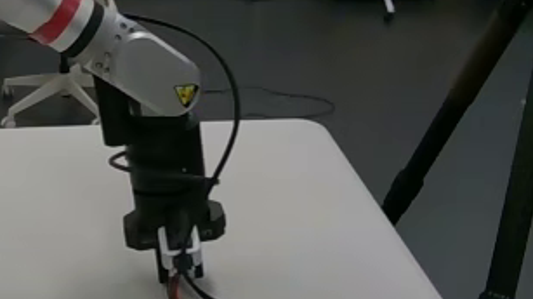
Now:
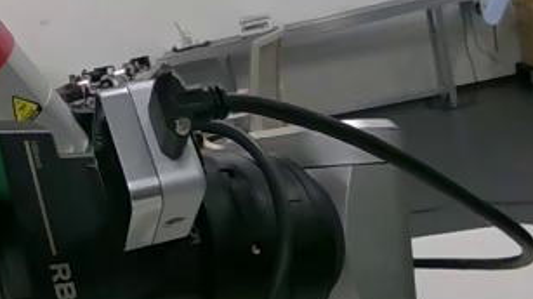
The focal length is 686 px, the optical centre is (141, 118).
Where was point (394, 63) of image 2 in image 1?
out of view
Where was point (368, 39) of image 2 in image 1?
out of view
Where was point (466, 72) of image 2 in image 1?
out of view
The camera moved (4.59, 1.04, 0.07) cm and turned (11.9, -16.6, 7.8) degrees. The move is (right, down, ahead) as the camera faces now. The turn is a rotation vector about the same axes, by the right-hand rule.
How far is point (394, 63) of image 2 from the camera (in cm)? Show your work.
Match in image 1: out of view, so can't triangulate
Depth by eye ≈ 481.9 cm
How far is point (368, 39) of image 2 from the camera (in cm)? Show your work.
Match in image 1: out of view, so can't triangulate
Depth by eye ≈ 482.9 cm
